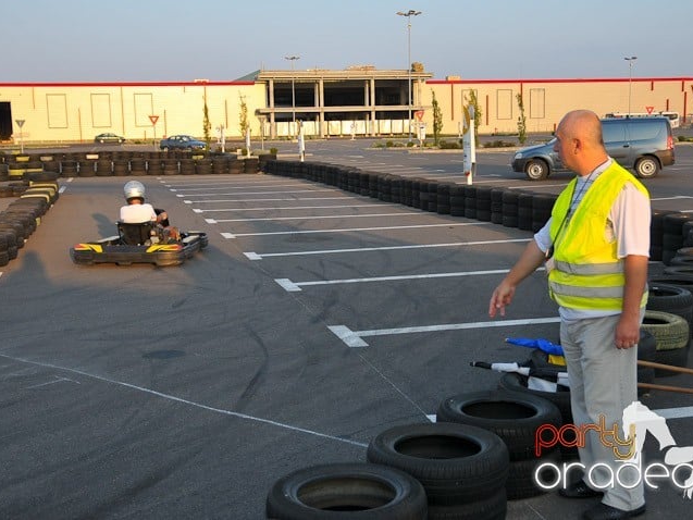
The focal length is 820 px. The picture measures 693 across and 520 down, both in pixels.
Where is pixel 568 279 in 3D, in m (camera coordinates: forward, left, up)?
(3.86, -1.04, -0.09)

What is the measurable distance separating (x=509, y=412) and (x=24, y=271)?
28.8 feet

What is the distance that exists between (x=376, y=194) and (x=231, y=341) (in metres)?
14.1

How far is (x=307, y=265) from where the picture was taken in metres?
11.6

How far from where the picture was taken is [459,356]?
6.88 m

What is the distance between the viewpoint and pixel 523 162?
25.8 meters

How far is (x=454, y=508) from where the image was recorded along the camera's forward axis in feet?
12.2

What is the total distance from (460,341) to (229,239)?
789 centimetres

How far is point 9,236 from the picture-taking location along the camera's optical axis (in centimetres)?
1225

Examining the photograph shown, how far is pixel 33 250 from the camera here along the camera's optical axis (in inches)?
533

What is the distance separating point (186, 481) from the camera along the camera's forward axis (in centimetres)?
450

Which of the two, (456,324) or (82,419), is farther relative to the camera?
(456,324)

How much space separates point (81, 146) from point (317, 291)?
6398 centimetres

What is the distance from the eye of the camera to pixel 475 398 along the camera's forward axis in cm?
476

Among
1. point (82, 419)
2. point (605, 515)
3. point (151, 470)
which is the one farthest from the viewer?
point (82, 419)

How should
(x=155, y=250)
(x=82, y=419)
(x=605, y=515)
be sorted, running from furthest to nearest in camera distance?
1. (x=155, y=250)
2. (x=82, y=419)
3. (x=605, y=515)

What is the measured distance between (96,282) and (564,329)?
8030 mm

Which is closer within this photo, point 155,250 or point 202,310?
point 202,310

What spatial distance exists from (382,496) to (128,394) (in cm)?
302

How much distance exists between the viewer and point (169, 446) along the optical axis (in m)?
5.02

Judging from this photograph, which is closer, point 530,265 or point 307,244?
point 530,265

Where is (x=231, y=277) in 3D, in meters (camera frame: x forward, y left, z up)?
(10.84, 1.53, -0.24)

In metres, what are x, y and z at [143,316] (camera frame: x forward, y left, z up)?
(8.67, 2.15, -0.59)
